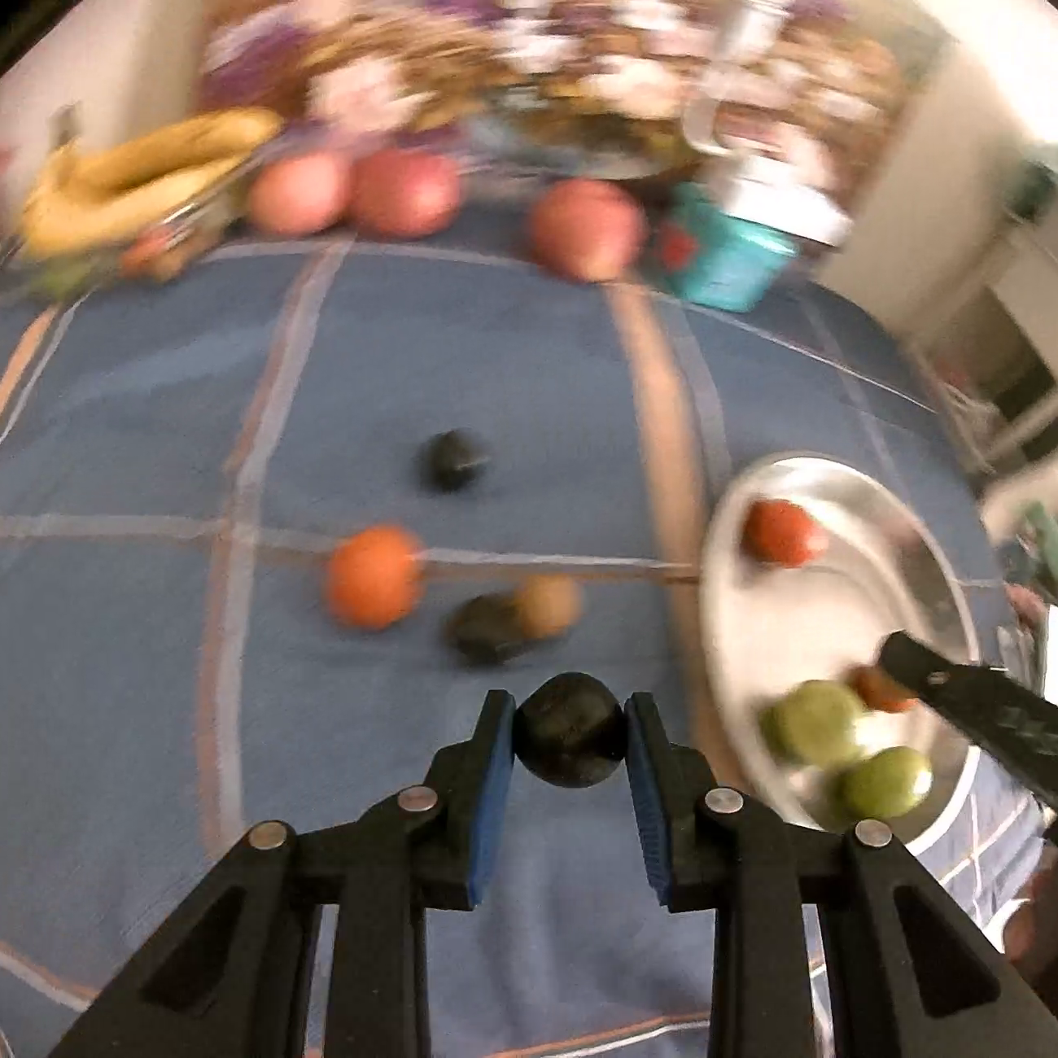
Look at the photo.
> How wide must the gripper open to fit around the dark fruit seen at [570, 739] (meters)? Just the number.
0.027
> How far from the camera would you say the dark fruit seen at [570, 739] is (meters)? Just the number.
0.110
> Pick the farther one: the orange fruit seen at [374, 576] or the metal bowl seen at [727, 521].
metal bowl
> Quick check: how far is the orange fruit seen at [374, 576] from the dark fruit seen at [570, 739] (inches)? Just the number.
3.6
